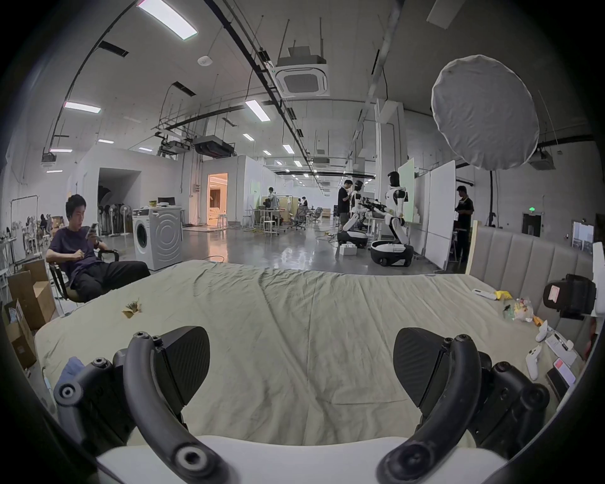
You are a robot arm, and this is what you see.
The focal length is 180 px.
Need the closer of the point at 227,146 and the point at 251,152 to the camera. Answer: point at 227,146
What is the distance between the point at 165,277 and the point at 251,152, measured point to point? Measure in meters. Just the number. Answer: 7.79
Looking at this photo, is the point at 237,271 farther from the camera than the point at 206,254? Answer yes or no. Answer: no
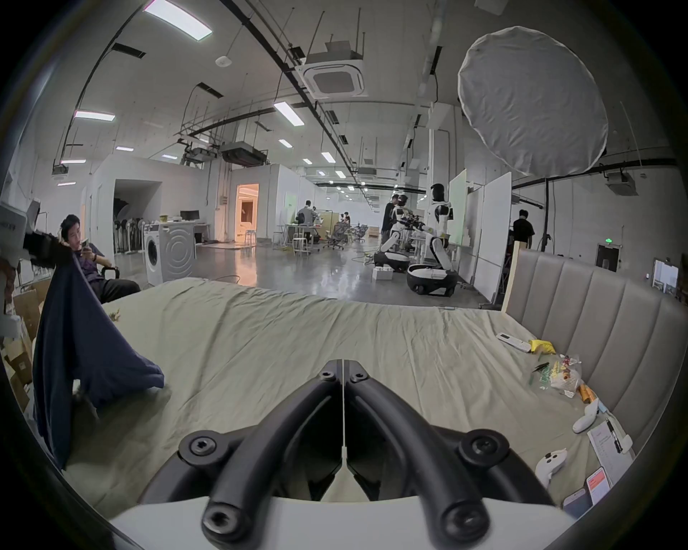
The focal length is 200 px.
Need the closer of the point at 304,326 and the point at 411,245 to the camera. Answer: point at 304,326
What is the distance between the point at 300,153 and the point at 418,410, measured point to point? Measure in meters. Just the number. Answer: 8.36
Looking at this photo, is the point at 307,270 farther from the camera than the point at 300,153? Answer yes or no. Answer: no
